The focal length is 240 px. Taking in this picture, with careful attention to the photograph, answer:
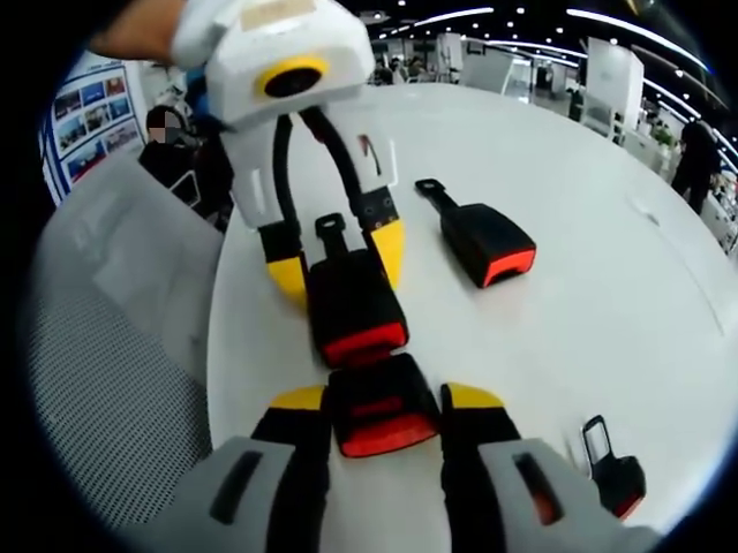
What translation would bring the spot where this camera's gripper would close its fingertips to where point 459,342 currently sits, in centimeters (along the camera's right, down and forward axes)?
(4.6, -2.3, 1.5)

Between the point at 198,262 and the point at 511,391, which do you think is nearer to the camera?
the point at 511,391

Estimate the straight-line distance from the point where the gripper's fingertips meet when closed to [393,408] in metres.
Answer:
0.028

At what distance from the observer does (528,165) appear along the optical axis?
286 millimetres

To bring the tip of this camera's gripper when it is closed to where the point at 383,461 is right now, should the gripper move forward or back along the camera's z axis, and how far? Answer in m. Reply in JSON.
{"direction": "back", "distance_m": 0.023}

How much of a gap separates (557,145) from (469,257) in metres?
0.471

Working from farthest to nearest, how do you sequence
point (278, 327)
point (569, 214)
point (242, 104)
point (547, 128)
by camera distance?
point (547, 128) → point (569, 214) → point (278, 327) → point (242, 104)

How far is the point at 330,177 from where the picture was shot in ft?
0.988

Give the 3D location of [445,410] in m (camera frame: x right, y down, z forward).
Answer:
(0.030, 0.058, 0.094)

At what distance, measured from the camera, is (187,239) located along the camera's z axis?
20.8 centimetres

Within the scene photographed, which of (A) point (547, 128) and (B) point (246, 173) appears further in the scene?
(A) point (547, 128)

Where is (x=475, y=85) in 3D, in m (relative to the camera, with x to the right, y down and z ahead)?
(0.621, -1.241, 1.085)

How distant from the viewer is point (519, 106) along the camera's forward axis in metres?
0.656

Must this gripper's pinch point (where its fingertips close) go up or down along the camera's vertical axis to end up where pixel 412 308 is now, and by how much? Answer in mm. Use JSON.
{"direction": "up", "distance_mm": 43}

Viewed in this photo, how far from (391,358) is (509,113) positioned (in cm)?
81.2

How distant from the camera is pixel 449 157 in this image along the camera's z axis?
31.0cm

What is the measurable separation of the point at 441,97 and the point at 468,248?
2.957 feet

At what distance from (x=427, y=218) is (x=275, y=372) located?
7.16 inches

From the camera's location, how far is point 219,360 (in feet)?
0.492

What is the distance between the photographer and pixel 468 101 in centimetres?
64.8

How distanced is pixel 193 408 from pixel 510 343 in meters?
0.243

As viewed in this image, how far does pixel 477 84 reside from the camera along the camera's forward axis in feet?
3.500

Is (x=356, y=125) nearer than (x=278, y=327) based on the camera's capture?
Yes

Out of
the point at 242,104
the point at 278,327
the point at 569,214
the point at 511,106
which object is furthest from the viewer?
the point at 511,106

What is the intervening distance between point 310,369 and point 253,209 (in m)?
0.102

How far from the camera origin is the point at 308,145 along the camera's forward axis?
0.422m

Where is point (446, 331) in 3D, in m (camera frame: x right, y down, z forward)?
(0.043, 0.032, 0.147)
